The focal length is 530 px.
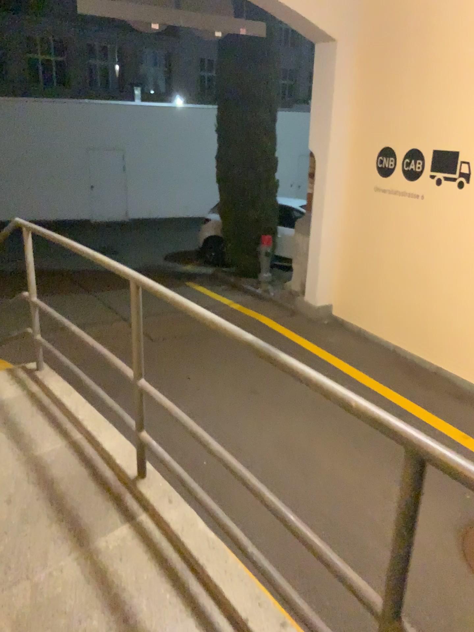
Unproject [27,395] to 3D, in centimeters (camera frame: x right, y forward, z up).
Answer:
(-119, 302, -49)

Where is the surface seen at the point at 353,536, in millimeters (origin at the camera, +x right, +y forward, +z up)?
(713, 3232, -1382)

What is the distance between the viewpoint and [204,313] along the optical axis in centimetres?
159

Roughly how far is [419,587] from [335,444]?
50.9 inches

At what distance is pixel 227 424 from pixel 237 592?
2.77m

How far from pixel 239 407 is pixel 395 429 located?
379cm

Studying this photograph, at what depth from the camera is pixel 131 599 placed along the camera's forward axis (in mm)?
1734

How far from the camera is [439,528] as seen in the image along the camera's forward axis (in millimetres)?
3486

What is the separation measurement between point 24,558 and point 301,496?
2.15 m

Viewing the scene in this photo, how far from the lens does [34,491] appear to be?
223 centimetres

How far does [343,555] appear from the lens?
3041mm

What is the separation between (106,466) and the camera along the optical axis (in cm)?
240

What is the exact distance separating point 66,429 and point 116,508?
2.23 feet

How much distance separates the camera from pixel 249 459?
4.06 meters

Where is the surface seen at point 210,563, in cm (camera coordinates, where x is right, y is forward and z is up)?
(-9, 190, -91)

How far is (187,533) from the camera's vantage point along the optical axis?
204 centimetres

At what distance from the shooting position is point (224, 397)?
4.92 meters
